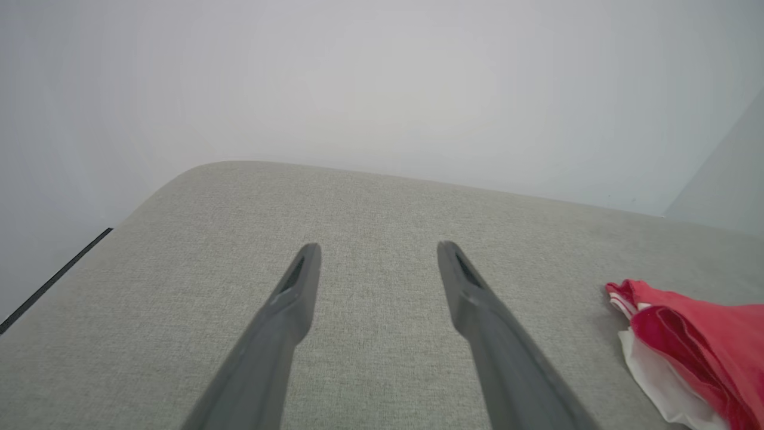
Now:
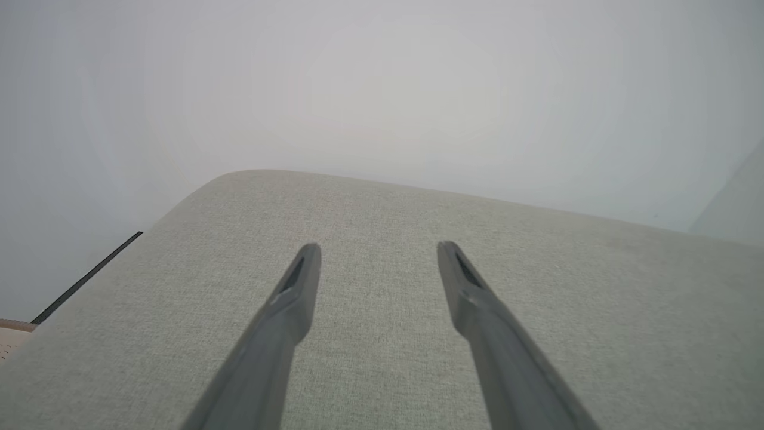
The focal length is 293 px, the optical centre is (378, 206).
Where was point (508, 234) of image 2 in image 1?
[493, 225]
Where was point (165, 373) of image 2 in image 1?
[132, 394]
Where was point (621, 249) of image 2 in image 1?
[603, 237]
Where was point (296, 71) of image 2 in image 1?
[269, 54]
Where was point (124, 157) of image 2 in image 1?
[86, 149]
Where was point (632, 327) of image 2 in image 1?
[616, 319]
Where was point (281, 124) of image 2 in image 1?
[255, 111]
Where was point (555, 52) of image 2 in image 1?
[539, 36]
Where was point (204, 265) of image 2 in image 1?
[173, 270]
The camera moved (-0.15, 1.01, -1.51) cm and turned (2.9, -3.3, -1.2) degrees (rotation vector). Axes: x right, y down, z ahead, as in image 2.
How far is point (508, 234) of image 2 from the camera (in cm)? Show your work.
In image 1: (493, 225)
Lens distortion: small
Without the rotation = (493, 225) rotated by (-2.9, 3.3, 1.2) degrees = (513, 243)
Shift in y = 243 - 234 = 9 px, too small to triangulate
Estimated depth: about 36.1 cm
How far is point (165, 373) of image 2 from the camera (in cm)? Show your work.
In image 1: (132, 394)
Lens distortion: too large to triangulate
Estimated depth: about 19.1 cm
